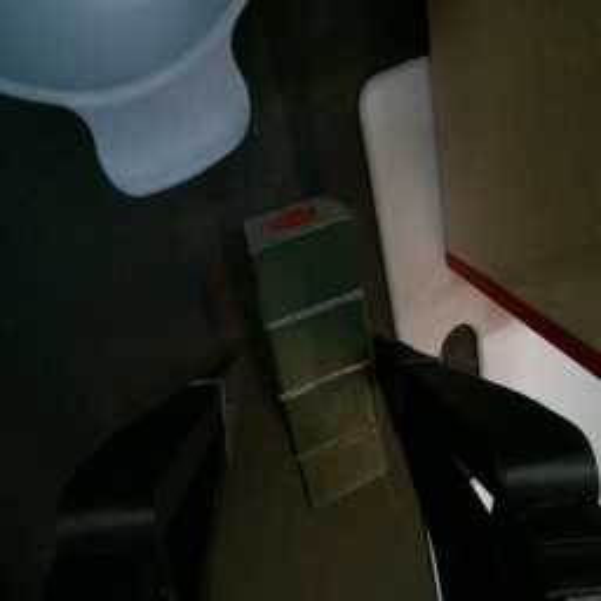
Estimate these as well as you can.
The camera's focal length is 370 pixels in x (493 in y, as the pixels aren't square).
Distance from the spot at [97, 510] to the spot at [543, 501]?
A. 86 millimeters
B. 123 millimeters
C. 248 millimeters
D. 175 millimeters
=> A.
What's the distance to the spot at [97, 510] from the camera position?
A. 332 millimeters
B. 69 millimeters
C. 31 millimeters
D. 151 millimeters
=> B.
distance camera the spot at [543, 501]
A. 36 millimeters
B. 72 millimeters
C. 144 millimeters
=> B.
